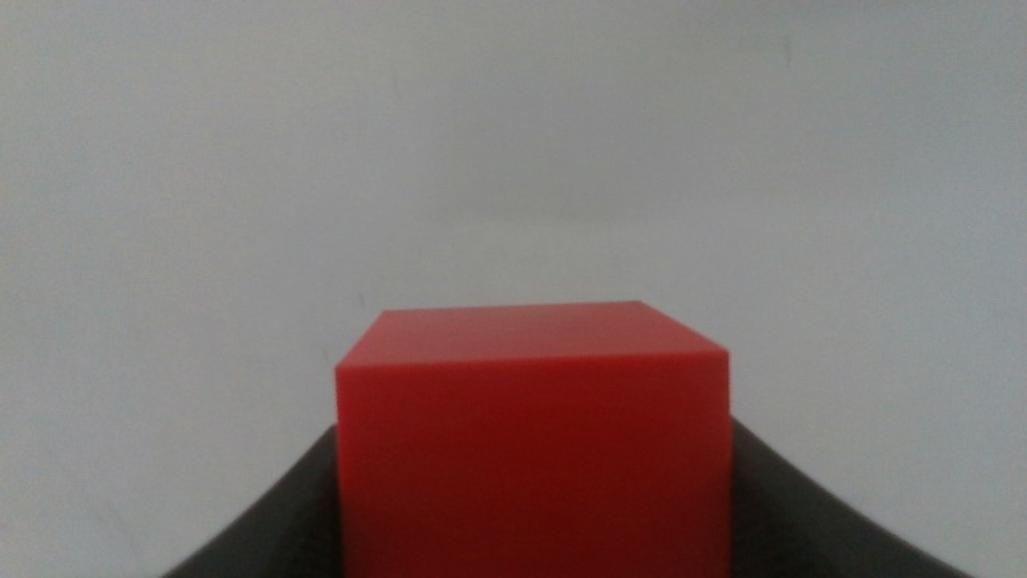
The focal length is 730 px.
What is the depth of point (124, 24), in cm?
22.1
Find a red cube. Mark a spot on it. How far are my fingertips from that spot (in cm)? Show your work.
Where the fingertips would meet: at (536, 478), depth ≈ 11.9 cm
Red cube: at (536, 418), depth ≈ 9.9 cm
Ahead = object depth − fingertip depth = 9.9 − 11.9 = -2.0 cm
Right of the fingertips ≈ -0.1 cm
Down from the fingertips ≈ -1.4 cm
Straight-line distance = √(ahead² + right² + down²) = √((-2.0)² + (-0.1)² + (-1.4)²) = 2.4 cm
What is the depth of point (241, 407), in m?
0.221
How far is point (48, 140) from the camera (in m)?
0.222
